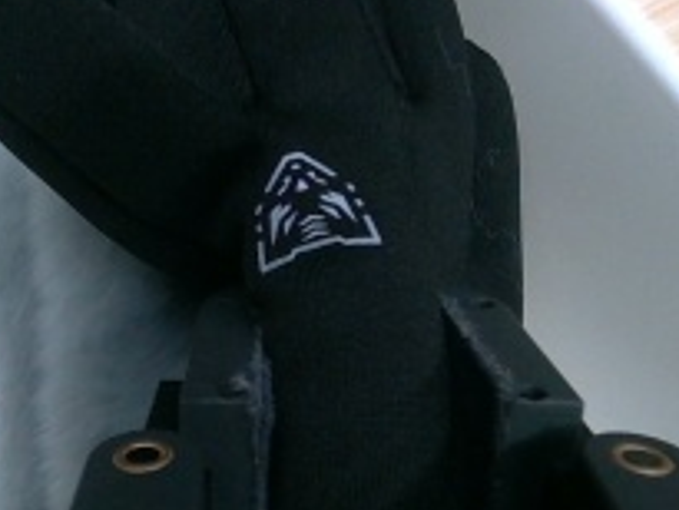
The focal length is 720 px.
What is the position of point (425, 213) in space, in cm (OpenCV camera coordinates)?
(1.2, -0.6, 10.6)

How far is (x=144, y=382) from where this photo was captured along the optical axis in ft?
0.59

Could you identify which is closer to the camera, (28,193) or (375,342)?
(375,342)

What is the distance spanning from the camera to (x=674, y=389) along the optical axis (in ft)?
0.73

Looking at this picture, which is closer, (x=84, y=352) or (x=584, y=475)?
(x=584, y=475)

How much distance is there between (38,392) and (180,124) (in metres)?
0.10

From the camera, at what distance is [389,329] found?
91 mm

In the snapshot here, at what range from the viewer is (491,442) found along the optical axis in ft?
0.25

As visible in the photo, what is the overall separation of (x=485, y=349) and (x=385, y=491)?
0.79 inches

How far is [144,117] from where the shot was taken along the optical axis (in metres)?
0.11

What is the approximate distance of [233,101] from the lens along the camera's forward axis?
117 mm

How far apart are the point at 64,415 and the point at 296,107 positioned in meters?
0.11

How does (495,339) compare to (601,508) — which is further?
(495,339)

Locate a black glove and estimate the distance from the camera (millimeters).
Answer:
(326, 150), 107 millimeters

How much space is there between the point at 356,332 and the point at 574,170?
175 millimetres

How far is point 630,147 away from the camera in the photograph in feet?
0.82

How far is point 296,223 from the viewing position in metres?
0.10

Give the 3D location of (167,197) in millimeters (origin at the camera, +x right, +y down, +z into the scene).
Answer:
(-27, -9, 111)
